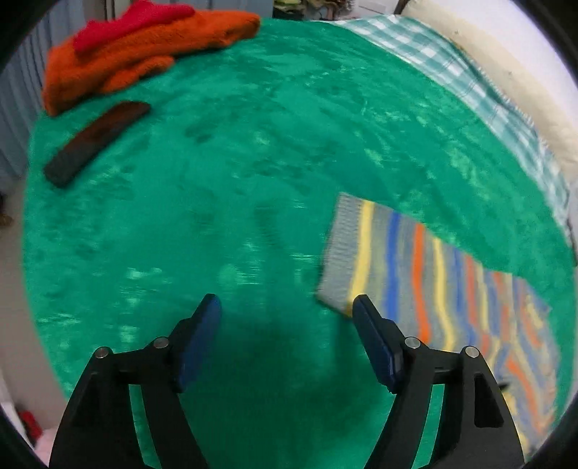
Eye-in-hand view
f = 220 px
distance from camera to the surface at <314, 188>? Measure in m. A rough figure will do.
0.16 metres
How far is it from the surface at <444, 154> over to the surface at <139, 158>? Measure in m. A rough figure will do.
0.35 metres
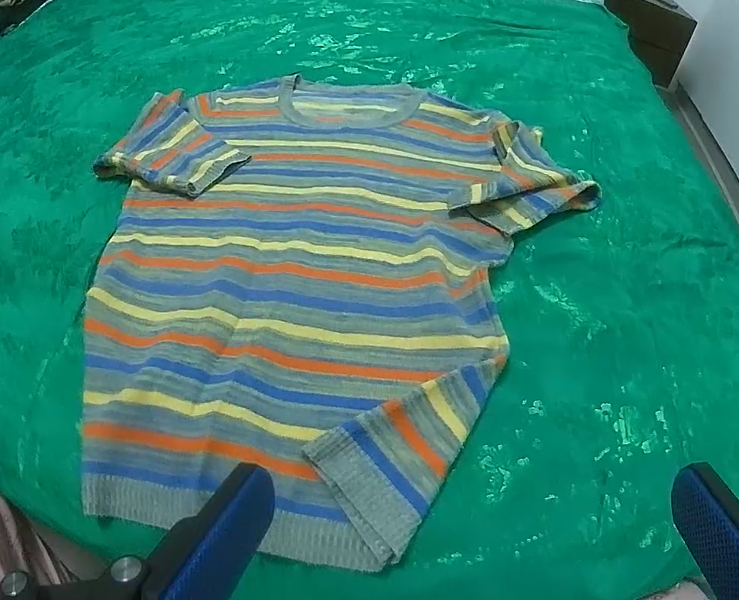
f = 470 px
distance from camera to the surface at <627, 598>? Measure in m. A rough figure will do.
0.21 metres
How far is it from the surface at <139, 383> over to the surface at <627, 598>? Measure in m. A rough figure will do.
0.33 metres
